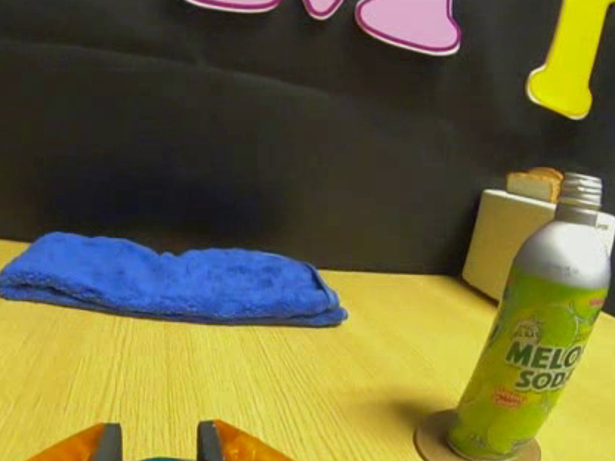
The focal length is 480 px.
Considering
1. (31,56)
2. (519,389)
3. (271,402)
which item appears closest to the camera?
(519,389)

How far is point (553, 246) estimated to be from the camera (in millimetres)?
218

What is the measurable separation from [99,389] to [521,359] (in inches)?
9.70

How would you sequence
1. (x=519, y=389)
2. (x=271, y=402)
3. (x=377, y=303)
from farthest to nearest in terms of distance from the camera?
(x=377, y=303) → (x=271, y=402) → (x=519, y=389)

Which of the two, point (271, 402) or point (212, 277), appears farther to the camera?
point (212, 277)

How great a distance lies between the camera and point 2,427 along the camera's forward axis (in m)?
0.19

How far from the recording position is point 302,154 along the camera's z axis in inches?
21.31

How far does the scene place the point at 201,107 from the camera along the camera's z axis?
482 mm

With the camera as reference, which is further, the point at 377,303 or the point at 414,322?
the point at 377,303

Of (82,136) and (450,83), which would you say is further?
(450,83)

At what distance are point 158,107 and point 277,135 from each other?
0.452 ft

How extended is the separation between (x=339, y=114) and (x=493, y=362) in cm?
38.1

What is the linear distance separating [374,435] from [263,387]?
0.285 feet

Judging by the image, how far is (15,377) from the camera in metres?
0.24

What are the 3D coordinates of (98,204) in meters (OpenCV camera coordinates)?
(-0.236, -0.033, 0.494)

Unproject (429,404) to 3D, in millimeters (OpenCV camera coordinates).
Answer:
(96, 139, 314)

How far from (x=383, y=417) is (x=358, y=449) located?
4.6cm

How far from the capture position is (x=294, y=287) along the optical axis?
0.47 metres

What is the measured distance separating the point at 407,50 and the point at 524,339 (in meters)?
0.43

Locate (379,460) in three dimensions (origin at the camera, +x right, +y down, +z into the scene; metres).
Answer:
(0.051, 0.146, 0.238)

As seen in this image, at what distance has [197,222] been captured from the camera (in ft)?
1.76

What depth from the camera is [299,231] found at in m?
0.58

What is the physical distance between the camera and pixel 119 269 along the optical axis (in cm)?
43.7
